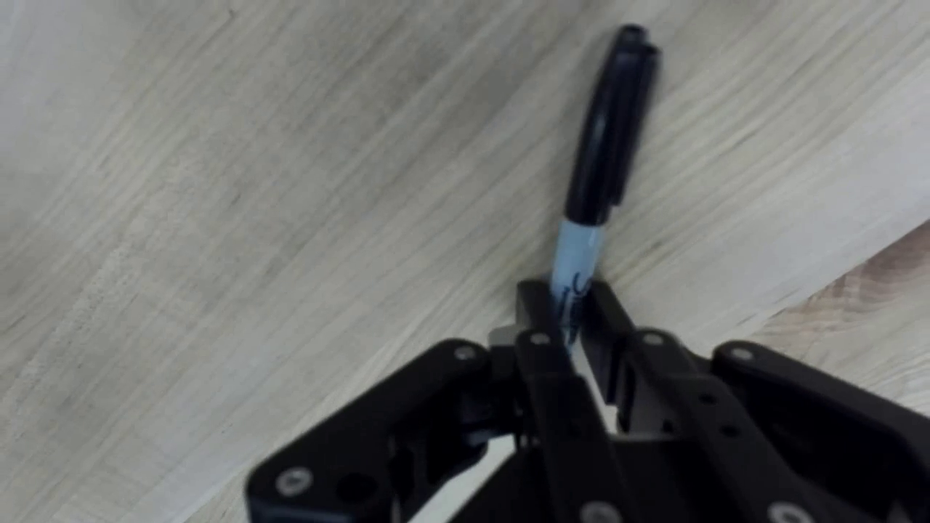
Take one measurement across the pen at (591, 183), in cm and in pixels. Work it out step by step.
Real size ≈ 1.4 cm
Edge pixels: (572, 178), (623, 192)
Size in the image = √((623 − 572)² + (192 − 178)²) = 53 px
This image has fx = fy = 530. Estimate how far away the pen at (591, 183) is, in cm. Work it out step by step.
Depth = focal length × real size / size in the image = 530 × 1.4 / 53 = 14.0 cm
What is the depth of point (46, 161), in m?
0.152
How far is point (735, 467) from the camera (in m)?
0.078
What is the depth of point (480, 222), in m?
0.158
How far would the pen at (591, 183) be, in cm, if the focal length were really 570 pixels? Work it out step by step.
Depth = focal length × real size / size in the image = 570 × 1.4 / 53 = 15.1 cm
